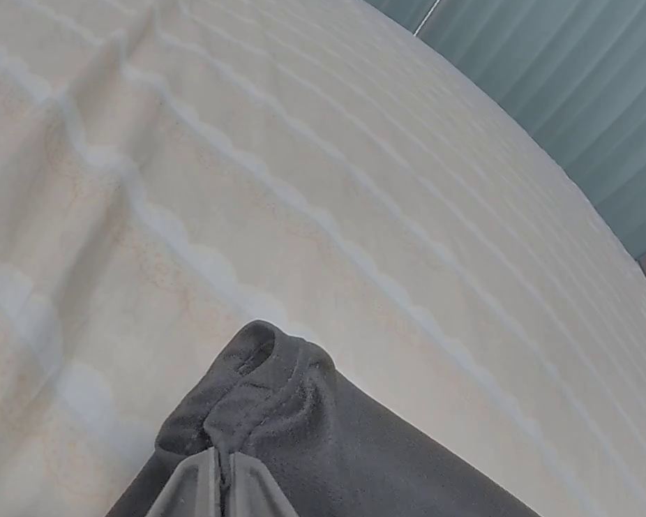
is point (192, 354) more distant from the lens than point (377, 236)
no
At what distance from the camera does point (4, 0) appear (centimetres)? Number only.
19
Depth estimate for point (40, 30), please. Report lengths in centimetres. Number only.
19
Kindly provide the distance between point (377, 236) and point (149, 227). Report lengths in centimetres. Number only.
15
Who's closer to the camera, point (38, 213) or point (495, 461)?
point (38, 213)
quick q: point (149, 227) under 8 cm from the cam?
no
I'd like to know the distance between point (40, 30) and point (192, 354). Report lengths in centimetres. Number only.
27
